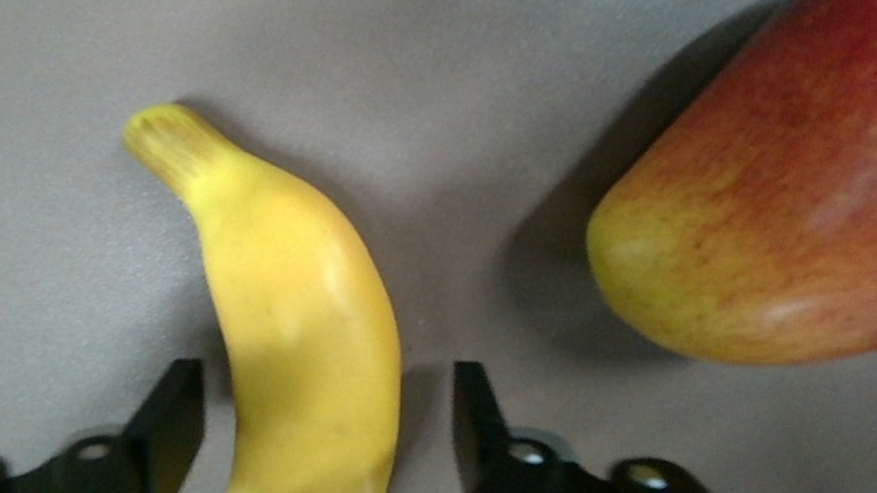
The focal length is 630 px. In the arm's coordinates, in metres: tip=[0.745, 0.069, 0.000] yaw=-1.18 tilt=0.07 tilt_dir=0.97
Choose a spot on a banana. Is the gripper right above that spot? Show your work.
Banana: at (299, 343)
Spot straight below the gripper: (326, 410)
Offset right in the picture: about -0.002 m
Offset up in the picture: about 0.027 m
Picture right, in the arm's axes = (cos(yaw), sin(yaw)) = (cos(-1.18), sin(-1.18)) = (0.381, -0.925)
Picture up, in the arm's axes = (-sin(yaw), cos(yaw)) = (0.925, 0.381)
Move = offset right * picture right + offset up * picture up = -0.002 * (0.381, -0.925) + 0.027 * (0.925, 0.381) = (0.024, 0.012) m
Target = tip + move = (0.745, 0.069) + (0.024, 0.012) = (0.769, 0.081) m
Distance to move = sqrt(0.024^2 + 0.012^2) = 0.027 m
Lined up (within 0.02 m)? 0.027 >= 0.02, so no
